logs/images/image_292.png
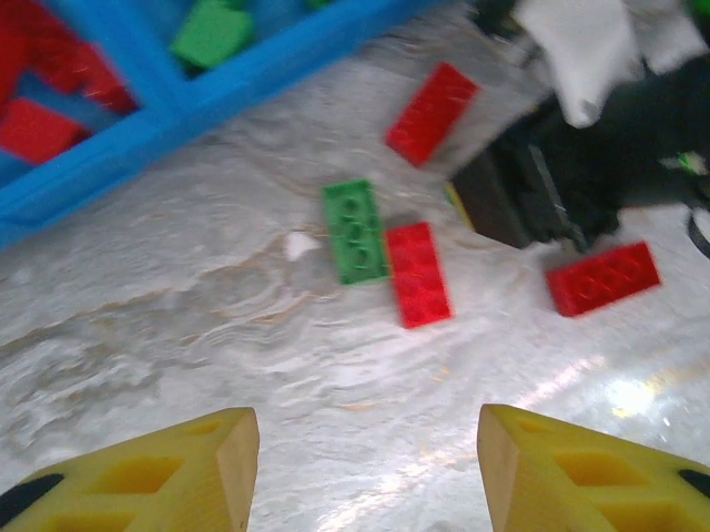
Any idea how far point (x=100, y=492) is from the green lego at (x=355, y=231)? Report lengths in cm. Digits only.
22.3
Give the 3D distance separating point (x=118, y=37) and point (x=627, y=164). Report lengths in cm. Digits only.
22.7
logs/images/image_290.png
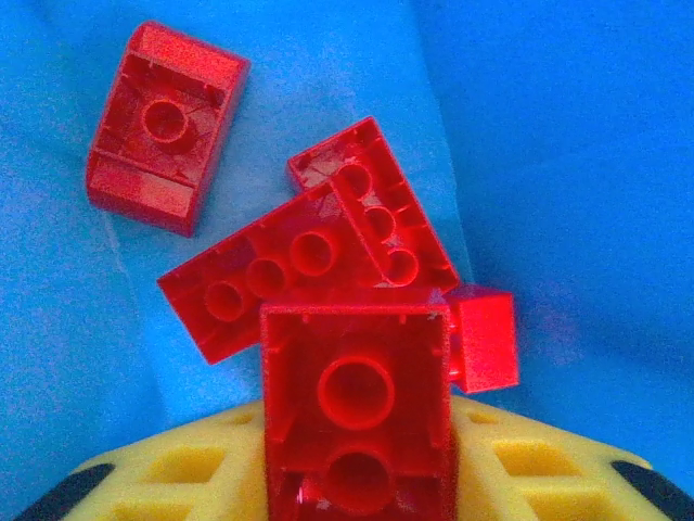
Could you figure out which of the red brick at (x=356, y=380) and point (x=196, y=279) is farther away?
point (x=196, y=279)
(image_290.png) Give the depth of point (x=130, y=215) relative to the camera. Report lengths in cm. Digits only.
13.7
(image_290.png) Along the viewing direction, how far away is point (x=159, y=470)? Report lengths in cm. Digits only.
6.7
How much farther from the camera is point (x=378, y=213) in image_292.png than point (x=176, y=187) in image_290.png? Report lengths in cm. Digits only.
16.3
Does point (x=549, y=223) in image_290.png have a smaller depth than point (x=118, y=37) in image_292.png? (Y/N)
Y.
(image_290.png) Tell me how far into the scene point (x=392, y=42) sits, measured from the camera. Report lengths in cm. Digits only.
16.1
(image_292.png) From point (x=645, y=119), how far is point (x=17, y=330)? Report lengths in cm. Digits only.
36.1
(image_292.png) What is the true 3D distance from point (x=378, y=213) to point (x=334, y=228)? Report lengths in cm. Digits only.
3.8
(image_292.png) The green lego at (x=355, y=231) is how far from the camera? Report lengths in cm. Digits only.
27.4
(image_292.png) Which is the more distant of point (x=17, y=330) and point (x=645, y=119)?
point (x=17, y=330)
